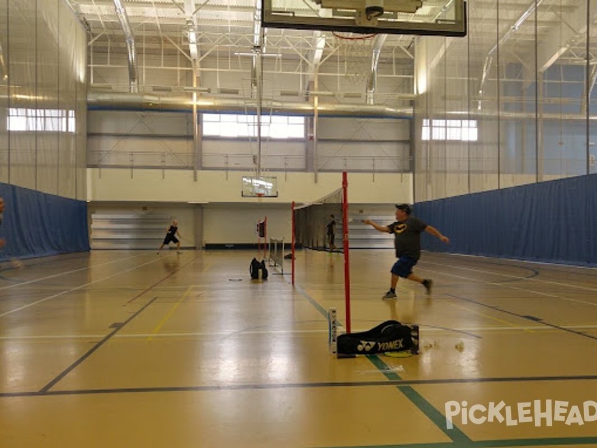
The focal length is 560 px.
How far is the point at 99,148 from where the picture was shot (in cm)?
3418

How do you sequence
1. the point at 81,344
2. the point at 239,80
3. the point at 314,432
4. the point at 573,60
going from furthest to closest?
the point at 239,80, the point at 573,60, the point at 81,344, the point at 314,432

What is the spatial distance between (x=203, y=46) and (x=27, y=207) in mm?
16038

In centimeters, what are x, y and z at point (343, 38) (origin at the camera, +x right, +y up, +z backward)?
(141, 576, -1734)

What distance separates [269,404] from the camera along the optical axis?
11.6ft

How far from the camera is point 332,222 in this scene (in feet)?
80.1

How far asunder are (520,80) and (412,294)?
1439 centimetres

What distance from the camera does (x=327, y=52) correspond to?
34440mm

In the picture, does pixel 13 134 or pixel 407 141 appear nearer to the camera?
pixel 13 134

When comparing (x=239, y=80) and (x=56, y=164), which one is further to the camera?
(x=239, y=80)

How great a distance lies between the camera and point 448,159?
1099 inches

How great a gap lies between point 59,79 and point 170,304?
22440 mm

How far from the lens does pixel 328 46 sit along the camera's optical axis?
3207 centimetres

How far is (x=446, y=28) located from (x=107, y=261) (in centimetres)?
1645

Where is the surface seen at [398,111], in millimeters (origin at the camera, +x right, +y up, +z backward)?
(5881, 6621, -32891)

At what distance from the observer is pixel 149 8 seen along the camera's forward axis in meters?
29.3

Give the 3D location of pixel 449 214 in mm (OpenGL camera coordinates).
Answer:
(7422, 483, -27422)

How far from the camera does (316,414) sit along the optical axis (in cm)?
332

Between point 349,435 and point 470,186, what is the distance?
78.3 ft

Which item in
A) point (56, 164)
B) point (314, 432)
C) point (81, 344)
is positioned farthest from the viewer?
point (56, 164)

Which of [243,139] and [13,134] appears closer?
[13,134]

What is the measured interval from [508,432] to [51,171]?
87.2 ft

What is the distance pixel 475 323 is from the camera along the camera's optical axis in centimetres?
654
